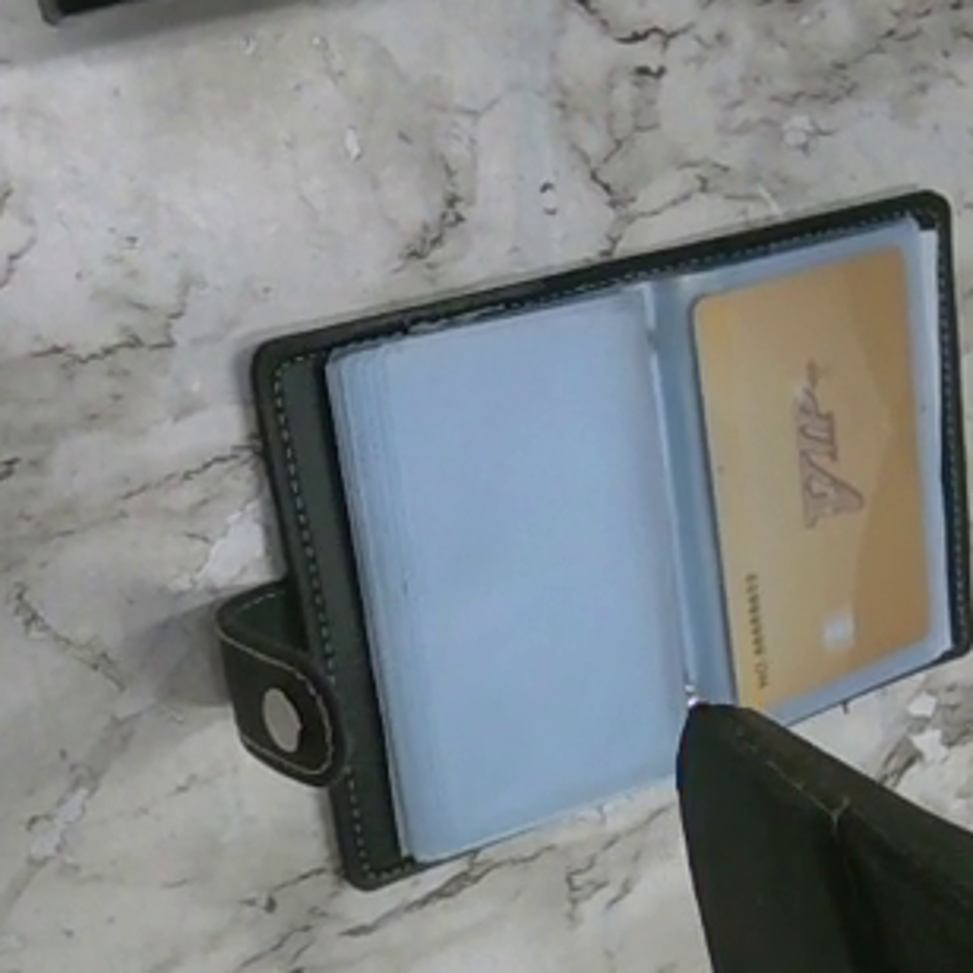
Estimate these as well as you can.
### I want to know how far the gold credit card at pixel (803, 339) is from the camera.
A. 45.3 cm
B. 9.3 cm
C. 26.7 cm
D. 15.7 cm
C.

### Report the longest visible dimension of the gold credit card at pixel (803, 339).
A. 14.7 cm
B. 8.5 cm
B.

